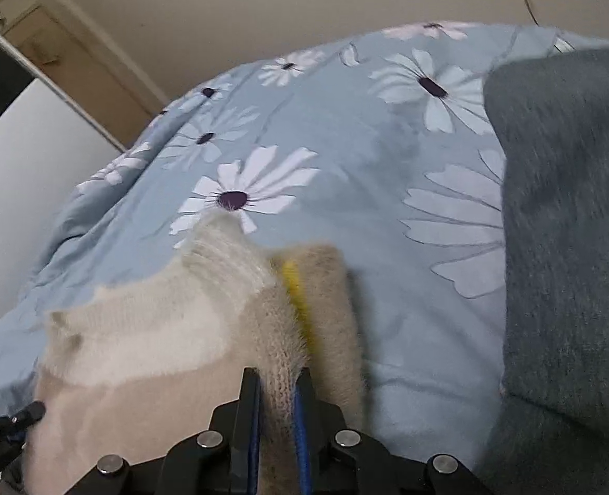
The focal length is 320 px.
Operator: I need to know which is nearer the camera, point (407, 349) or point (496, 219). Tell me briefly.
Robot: Point (407, 349) sits closer.
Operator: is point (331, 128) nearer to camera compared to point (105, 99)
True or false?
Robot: true
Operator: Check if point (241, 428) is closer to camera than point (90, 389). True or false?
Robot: true
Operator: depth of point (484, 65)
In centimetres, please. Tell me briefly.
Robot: Close to 32.3 cm.
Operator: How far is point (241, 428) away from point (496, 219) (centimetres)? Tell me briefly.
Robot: I'd say 22.7 cm.
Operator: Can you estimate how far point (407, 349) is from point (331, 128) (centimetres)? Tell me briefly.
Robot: I get 29.0 cm.
